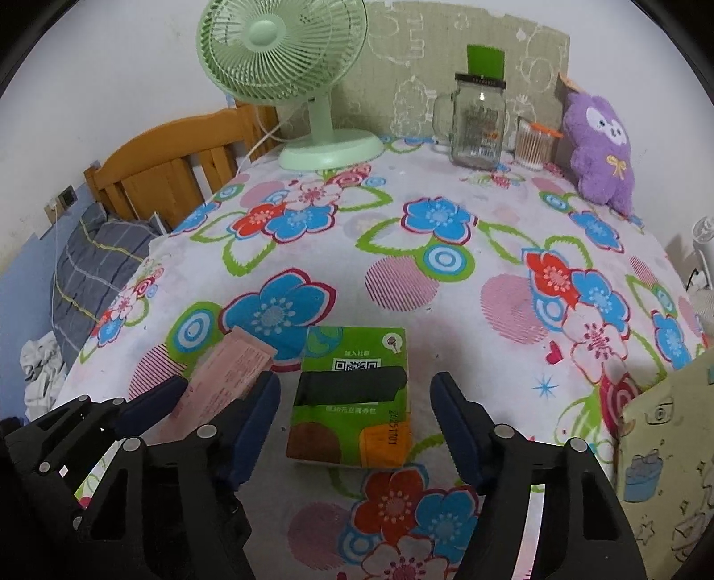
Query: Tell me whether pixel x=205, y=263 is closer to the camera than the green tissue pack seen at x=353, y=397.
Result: no
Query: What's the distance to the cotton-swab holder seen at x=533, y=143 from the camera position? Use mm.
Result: 306
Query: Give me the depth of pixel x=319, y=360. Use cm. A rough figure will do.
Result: 14
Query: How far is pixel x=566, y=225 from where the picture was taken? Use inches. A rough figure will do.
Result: 9
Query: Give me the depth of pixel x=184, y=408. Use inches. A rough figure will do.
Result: 5
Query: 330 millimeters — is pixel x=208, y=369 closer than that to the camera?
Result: yes
